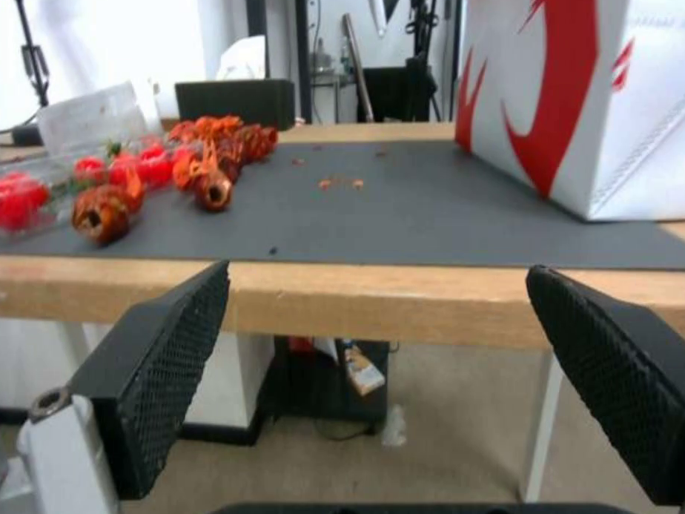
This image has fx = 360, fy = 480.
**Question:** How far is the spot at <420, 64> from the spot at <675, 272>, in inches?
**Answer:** 78.8 inches

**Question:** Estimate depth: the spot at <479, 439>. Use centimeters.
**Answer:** 111.4 centimeters

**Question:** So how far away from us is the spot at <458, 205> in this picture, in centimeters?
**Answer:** 29.3 centimeters

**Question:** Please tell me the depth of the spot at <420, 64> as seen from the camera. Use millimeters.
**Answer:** 1997 millimeters

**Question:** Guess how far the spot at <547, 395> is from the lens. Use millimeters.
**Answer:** 874 millimeters

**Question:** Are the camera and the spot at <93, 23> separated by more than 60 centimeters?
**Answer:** yes

